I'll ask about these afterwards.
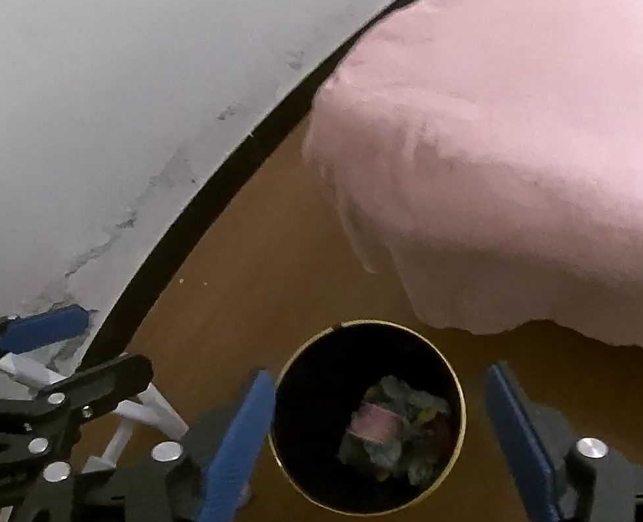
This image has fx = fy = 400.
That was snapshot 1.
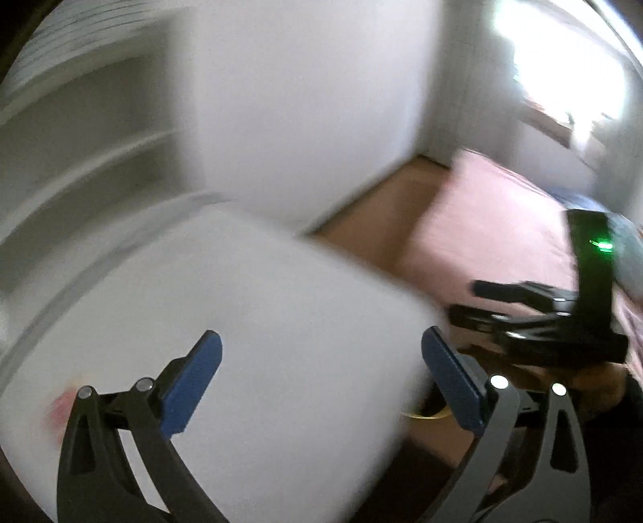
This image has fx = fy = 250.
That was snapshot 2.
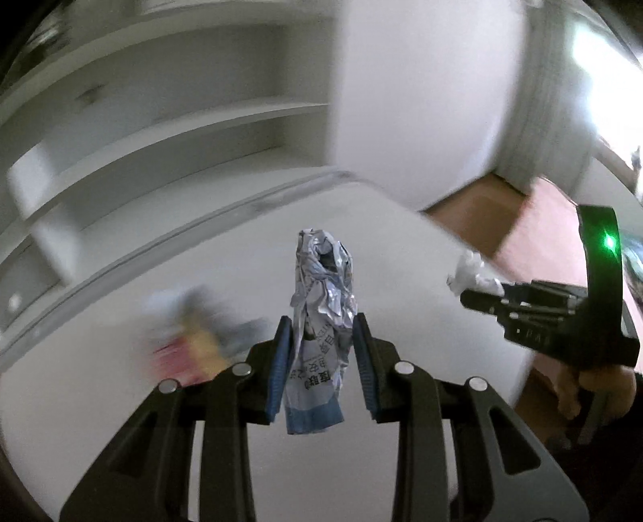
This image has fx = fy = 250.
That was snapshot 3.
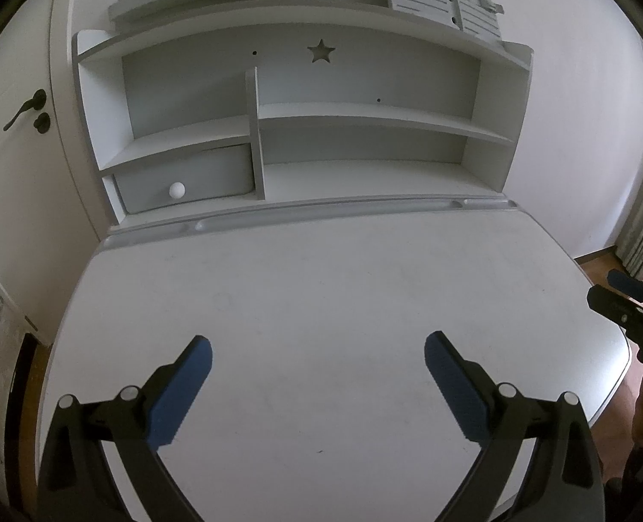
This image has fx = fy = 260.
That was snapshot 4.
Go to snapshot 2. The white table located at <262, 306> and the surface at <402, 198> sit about 1905 mm from each other.
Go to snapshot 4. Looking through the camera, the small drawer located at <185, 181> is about 353 mm away.
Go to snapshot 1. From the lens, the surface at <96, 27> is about 644 mm away.
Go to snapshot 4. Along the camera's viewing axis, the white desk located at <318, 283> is 271 mm out.
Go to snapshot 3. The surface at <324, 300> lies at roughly 116 mm from the camera.
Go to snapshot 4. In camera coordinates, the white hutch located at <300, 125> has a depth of 342 mm.
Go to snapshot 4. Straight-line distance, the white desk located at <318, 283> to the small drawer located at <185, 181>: 265 mm.
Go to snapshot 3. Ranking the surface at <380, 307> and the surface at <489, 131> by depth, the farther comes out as the surface at <489, 131>.
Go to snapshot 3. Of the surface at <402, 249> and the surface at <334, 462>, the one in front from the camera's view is the surface at <334, 462>.
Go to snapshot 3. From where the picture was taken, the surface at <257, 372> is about 80 mm away.
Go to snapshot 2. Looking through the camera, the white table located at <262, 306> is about 252 mm away.
